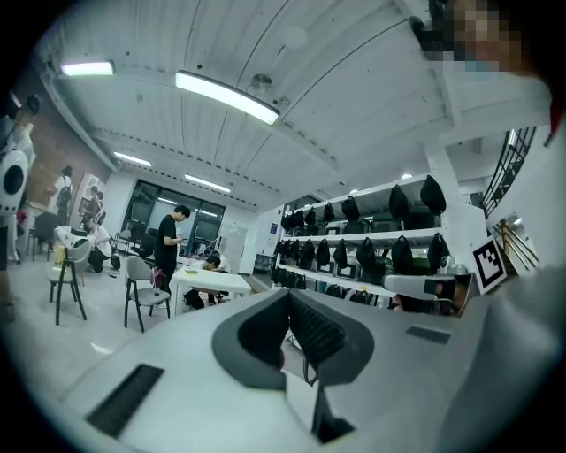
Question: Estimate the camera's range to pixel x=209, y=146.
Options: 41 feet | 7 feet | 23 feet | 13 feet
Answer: 7 feet

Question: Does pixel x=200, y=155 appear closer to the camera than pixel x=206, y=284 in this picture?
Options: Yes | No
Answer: No

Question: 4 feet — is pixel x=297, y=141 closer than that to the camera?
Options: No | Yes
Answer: No

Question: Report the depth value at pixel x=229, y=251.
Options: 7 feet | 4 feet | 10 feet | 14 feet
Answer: 14 feet

